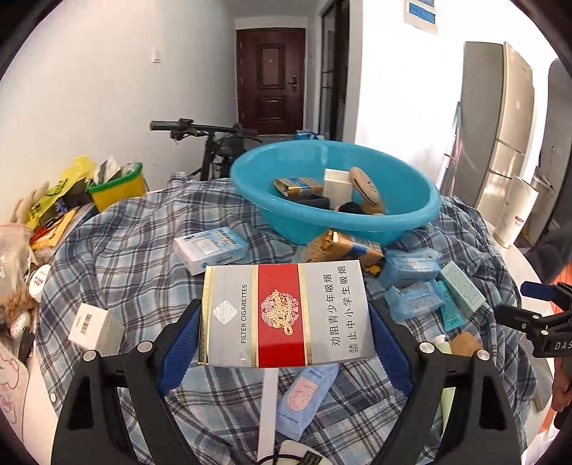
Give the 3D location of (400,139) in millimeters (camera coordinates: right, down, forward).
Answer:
(888, -791, 1400)

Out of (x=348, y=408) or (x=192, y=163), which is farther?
(x=192, y=163)

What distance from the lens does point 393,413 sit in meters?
0.138

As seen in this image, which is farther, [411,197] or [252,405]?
[411,197]

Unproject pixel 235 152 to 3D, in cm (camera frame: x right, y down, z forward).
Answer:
(-28.0, -49.5, 113.1)

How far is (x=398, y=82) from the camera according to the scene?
110.5 cm

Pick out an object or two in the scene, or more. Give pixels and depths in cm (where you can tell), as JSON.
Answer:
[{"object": "yellow basket", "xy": [118, 186], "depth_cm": 35.8}, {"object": "blue basin", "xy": [411, 211]}, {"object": "plaid cloth", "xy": [118, 258], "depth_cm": 27.9}]

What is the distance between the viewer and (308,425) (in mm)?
139

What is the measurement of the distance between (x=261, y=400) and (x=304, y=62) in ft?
14.233

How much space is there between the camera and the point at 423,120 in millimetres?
1274

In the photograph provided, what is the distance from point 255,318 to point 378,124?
1.670 m

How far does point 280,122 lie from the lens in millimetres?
3695

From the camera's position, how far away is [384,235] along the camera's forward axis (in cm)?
25.9

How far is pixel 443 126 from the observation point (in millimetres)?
1283

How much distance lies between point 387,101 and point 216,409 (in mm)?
1750

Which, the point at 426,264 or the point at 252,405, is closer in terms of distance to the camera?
the point at 252,405

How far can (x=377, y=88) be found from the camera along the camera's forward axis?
1.154 meters

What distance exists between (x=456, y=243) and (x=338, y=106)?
2.427 m
